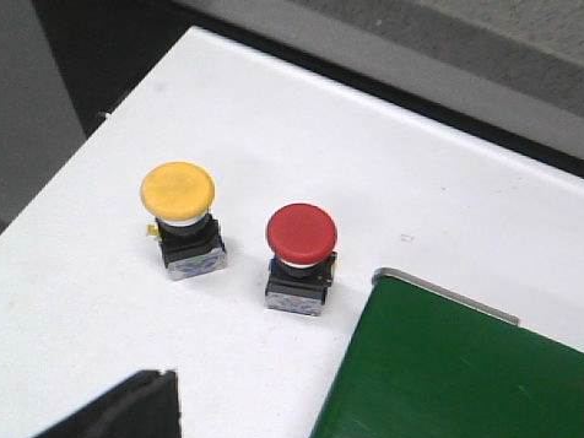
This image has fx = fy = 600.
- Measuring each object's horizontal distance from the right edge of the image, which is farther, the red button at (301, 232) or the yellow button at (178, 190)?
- the yellow button
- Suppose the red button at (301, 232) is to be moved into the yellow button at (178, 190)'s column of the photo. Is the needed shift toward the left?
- yes
